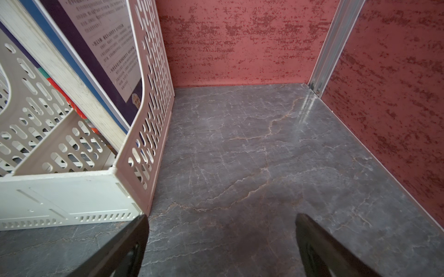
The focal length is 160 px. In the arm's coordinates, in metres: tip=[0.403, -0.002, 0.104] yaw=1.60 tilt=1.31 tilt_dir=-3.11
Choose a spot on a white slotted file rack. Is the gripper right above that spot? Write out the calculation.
White slotted file rack: pixel (72, 143)
Where the gripper would land: (221, 264)
Offset right in the image ≈ -0.187 m
Offset up in the image ≈ 0.102 m
Image right, in the arm's axes = (cos(yaw), sin(yaw)) = (cos(1.60), sin(1.60)) = (-0.029, 1.000)
Image up, in the arm's axes = (-sin(yaw), cos(yaw)) = (-1.000, -0.029)
Move = offset right × image right + offset up × image up = -0.187 × (-0.029, 1.000) + 0.102 × (-1.000, -0.029) = (-0.097, -0.190) m
Goal = tip + move = (0.403, -0.002) + (-0.097, -0.190) = (0.306, -0.192) m
Length of the move = √((-0.097)² + (-0.190)²) = 0.213 m
Lined up (within 0.02 m)? 0.213 ≥ 0.02, so no
